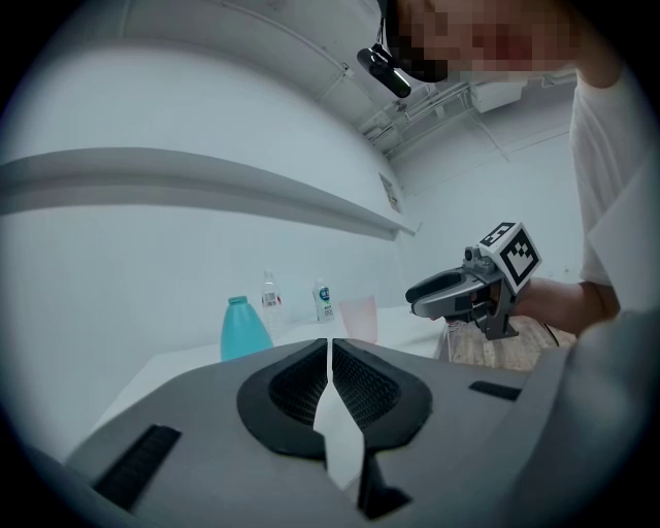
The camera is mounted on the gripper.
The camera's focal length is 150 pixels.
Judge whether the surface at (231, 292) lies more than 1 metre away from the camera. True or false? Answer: false
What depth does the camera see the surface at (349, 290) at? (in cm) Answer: 110.4 centimetres or so.
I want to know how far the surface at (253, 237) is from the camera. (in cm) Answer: About 71.5 centimetres from the camera.
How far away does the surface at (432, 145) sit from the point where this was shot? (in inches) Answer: 79.7 inches from the camera.
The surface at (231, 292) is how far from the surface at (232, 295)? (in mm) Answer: The distance is about 14 millimetres.
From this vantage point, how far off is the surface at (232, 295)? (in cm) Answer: Depth: 58.7 centimetres.
